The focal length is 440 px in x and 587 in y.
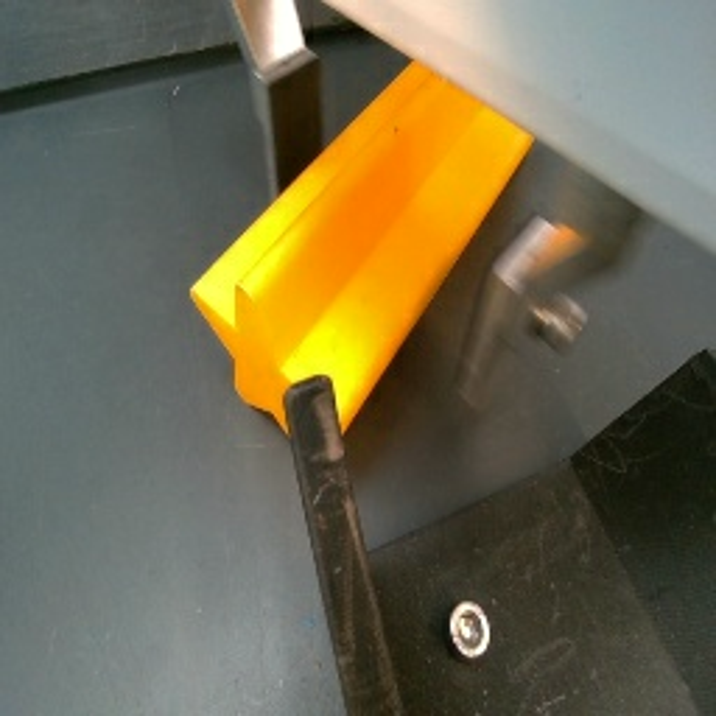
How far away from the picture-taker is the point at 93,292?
0.540 ft

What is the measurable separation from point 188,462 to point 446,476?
0.079 metres

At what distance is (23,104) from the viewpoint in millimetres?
216

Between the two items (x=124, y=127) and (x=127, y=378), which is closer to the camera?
(x=127, y=378)

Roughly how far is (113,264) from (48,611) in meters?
0.097

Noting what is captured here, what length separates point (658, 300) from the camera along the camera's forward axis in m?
0.162

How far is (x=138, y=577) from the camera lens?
0.120 metres

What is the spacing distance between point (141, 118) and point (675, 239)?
24.3 centimetres

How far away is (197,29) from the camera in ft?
0.729

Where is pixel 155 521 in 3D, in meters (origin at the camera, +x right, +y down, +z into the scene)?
(-0.057, 0.035, 0.127)

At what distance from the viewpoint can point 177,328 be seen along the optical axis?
0.515ft

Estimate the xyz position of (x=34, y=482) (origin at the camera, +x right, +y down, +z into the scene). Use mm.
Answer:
(-96, 28, 132)

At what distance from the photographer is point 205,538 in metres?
0.125

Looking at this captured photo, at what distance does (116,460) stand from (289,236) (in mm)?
76

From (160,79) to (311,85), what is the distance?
133 mm

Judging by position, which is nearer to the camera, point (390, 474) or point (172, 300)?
point (390, 474)

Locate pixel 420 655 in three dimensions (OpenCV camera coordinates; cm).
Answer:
(1.7, 5.3, 10.5)

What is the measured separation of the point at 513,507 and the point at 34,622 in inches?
5.15

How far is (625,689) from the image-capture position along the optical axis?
102 mm

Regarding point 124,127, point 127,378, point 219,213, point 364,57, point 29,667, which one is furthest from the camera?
point 364,57

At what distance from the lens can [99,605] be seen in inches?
4.60

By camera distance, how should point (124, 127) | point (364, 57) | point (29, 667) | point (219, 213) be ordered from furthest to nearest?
point (364, 57), point (124, 127), point (219, 213), point (29, 667)

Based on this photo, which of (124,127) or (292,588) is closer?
(292,588)
